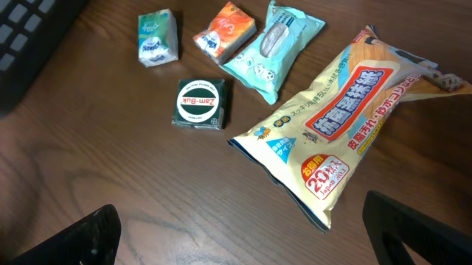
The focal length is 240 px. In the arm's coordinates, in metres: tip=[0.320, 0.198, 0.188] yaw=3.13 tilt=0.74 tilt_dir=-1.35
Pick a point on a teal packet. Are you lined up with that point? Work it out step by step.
Teal packet: pixel (259, 66)
Spot straight below the gripper: (267, 207)
Offset right in the picture ≈ -0.002 m
Offset up in the picture ≈ 0.162 m
Picture right, in the arm's axes = (cos(yaw), sin(yaw)) = (cos(3.13), sin(3.13)) = (-1.000, 0.012)
Picture up, in the arm's axes = (-sin(yaw), cos(yaw)) = (-0.012, -1.000)
Move = offset right · picture right + offset up · picture up = -0.002 · (-1.000, 0.012) + 0.162 · (-0.012, -1.000) = (0.000, -0.162) m
New position = tip + move = (0.320, 0.198) + (0.000, -0.162) = (0.320, 0.036) m
Distance to move = √(0.000² + (-0.162)²) = 0.162 m
Lined up (within 0.02 m)? 0.162 ≥ 0.02, so no
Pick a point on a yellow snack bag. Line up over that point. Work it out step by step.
Yellow snack bag: pixel (308, 143)
Spot straight below the gripper: (267, 207)
Offset right in the picture ≈ 0.044 m
Offset up in the picture ≈ 0.061 m
Picture right, in the arm's axes = (cos(yaw), sin(yaw)) = (cos(3.13), sin(3.13)) = (-1.000, 0.012)
Picture up, in the arm's axes = (-sin(yaw), cos(yaw)) = (-0.012, -1.000)
Move = offset right · picture right + offset up · picture up = 0.044 · (-1.000, 0.012) + 0.061 · (-0.012, -1.000) = (-0.045, -0.060) m
New position = tip + move = (0.320, 0.198) + (-0.045, -0.060) = (0.275, 0.138) m
Distance to move = √((-0.045)² + (-0.060)²) = 0.075 m
Lined up to begin with (within 0.02 m)? 0.075 ≥ 0.02, so no
